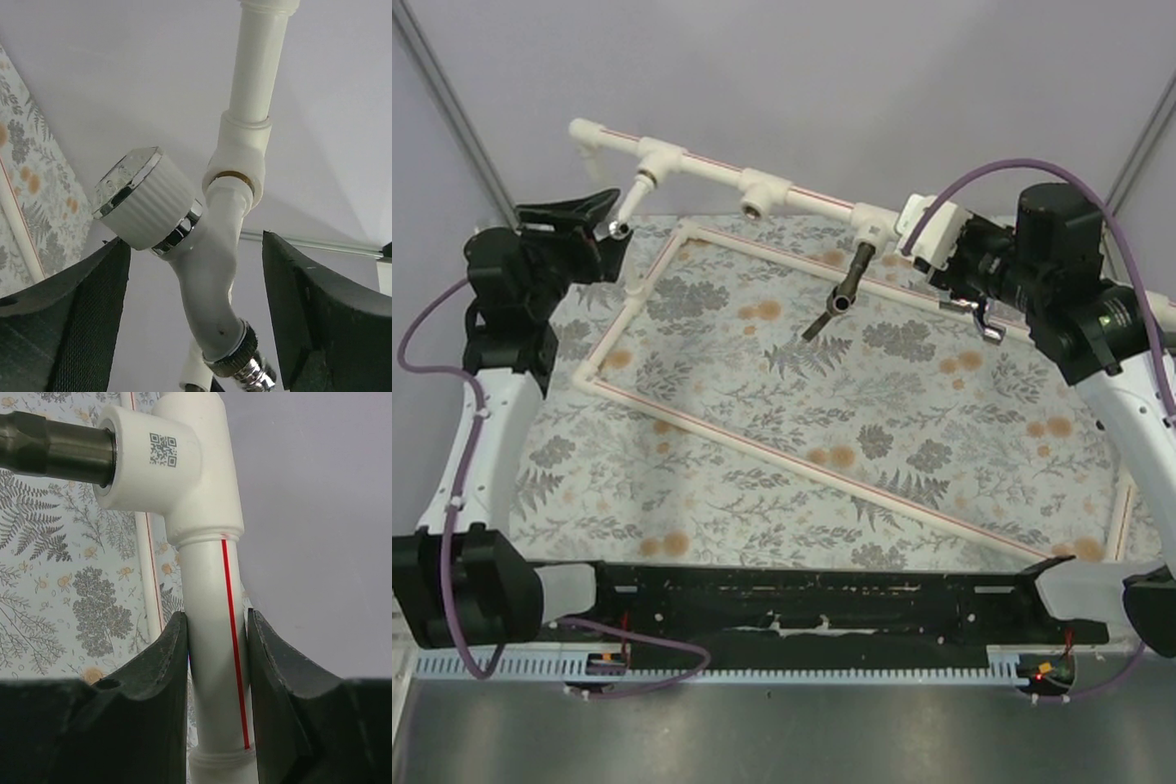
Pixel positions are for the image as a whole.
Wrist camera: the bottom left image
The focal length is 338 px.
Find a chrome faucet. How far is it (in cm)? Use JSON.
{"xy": [29, 445], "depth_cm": 10.4}
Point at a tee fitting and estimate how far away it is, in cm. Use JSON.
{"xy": [167, 457], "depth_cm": 12.1}
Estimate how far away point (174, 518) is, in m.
0.132
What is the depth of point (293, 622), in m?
0.685
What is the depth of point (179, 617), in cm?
13.2
